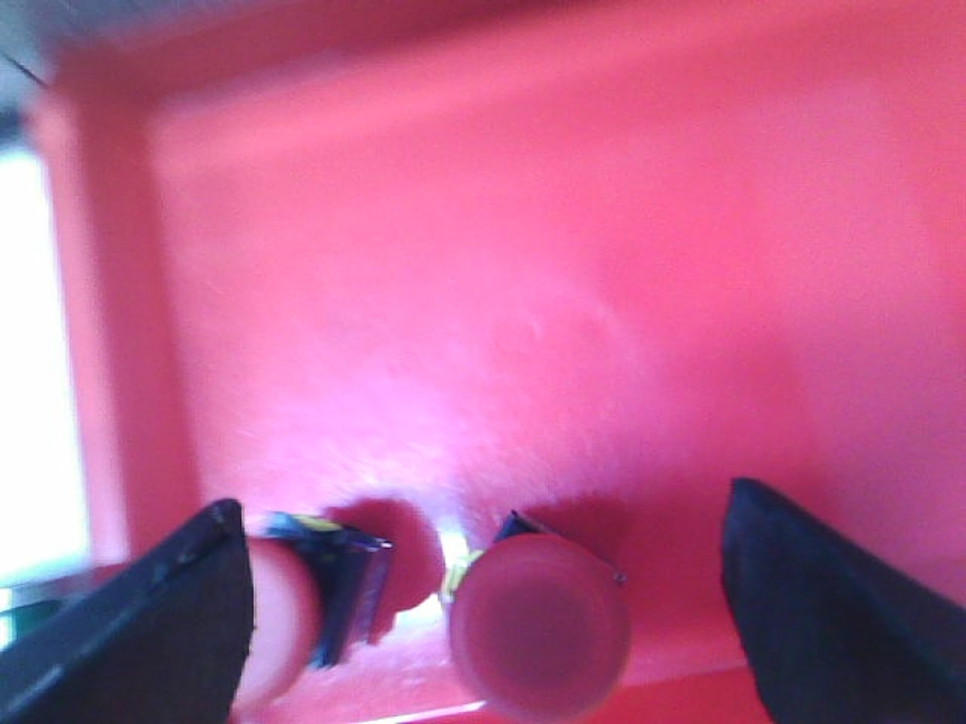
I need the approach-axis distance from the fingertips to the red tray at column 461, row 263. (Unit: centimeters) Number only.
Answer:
15.0
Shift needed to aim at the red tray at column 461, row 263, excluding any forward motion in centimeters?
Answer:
left: 1.0, up: 0.8
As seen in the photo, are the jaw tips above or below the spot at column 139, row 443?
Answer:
below
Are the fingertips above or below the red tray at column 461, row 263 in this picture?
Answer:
below
